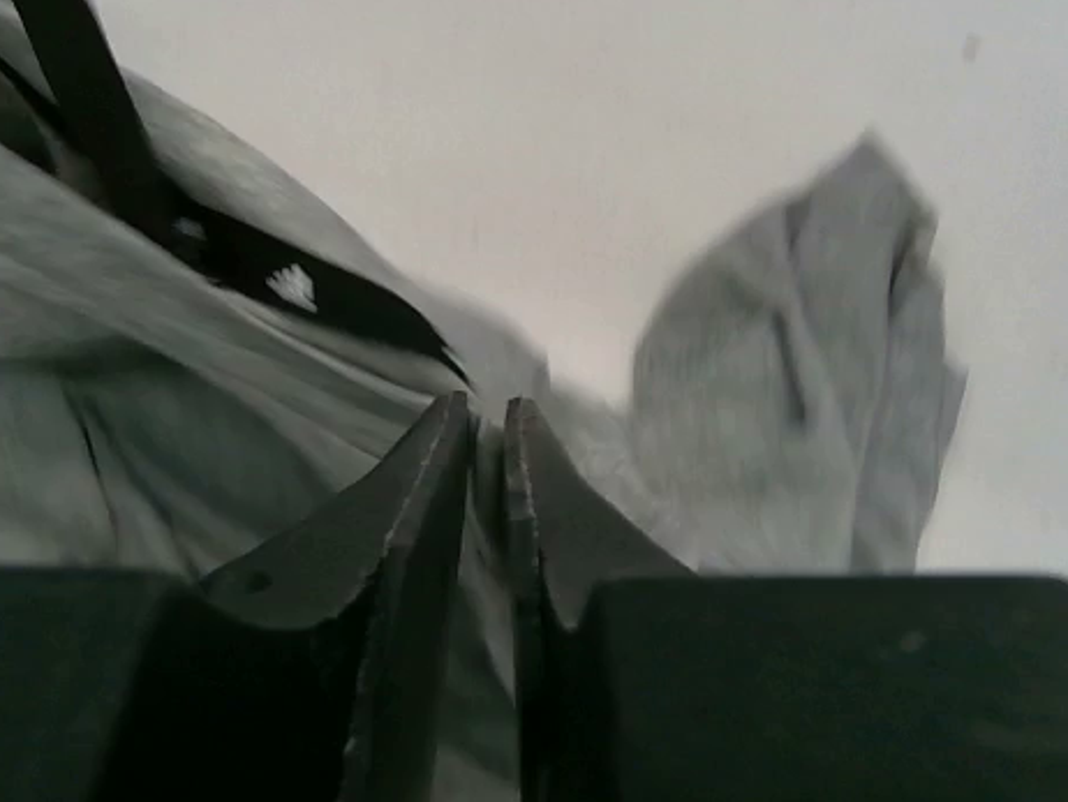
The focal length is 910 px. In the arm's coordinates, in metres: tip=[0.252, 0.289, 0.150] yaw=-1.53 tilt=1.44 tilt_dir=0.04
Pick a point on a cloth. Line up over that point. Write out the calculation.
Cloth: at (17, 387)
Going straight down, the gripper lands at: (487, 612)
Offset right in the picture ≈ -0.145 m
Offset up in the picture ≈ 0.061 m
Picture right, in the arm's axes = (cos(yaw), sin(yaw)) = (cos(-1.53), sin(-1.53)) = (0.041, -0.999)
Picture up, in the arm's axes = (-sin(yaw), cos(yaw)) = (0.999, 0.041)
Move = offset right × picture right + offset up × picture up = -0.145 × (0.041, -0.999) + 0.061 × (0.999, 0.041) = (0.055, 0.147) m
Target = tip + move = (0.252, 0.289) + (0.055, 0.147) = (0.307, 0.436) m
Distance to move = √(0.055² + 0.147²) = 0.157 m
Lined up already (within 0.02 m)? 0.157 ≥ 0.02, so no
